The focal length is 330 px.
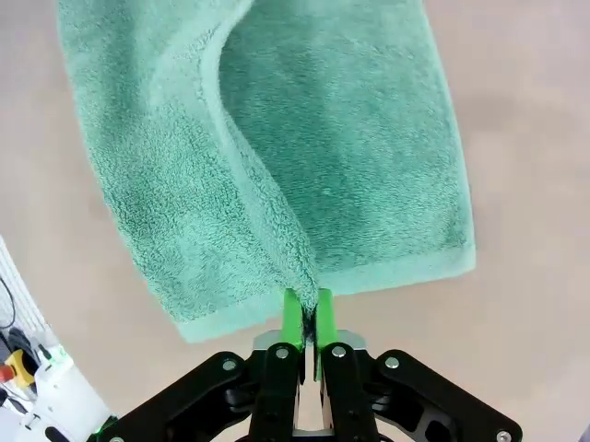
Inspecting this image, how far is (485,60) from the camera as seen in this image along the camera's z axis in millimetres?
143

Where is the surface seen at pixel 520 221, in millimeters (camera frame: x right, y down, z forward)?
(137, -4, 174)

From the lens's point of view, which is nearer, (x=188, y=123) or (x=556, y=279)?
(x=188, y=123)

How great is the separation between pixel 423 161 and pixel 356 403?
5.22 inches

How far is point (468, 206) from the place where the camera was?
6.89 inches

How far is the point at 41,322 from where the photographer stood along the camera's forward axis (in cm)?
50.2

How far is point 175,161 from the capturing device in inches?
6.67

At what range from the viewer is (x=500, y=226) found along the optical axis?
177 millimetres

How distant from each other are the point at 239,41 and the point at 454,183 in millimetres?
140

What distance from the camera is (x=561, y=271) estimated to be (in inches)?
7.13

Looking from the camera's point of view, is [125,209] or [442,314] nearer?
[125,209]

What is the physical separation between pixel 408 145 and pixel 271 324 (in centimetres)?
13.7

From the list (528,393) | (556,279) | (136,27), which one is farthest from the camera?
(528,393)

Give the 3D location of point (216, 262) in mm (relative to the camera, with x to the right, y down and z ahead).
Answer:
(-48, 21, 194)

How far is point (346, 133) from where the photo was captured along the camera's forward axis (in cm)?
17.0

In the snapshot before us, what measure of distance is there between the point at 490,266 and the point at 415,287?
0.052 metres

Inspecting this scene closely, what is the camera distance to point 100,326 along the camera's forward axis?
0.262 m

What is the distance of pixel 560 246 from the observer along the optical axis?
6.87 inches

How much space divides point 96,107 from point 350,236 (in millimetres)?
170

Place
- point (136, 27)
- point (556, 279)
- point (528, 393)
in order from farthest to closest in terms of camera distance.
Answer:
point (528, 393) → point (556, 279) → point (136, 27)

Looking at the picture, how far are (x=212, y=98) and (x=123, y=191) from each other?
0.078 m

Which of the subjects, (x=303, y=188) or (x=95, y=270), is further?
(x=95, y=270)

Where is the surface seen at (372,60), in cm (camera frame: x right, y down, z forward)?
(3.9, -8.5, 15.3)
